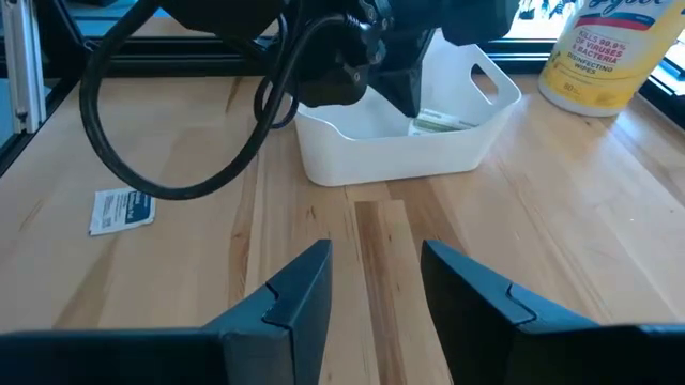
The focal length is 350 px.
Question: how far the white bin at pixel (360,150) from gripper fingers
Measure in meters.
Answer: The gap between the jaw tips and the white bin is about 0.190m.

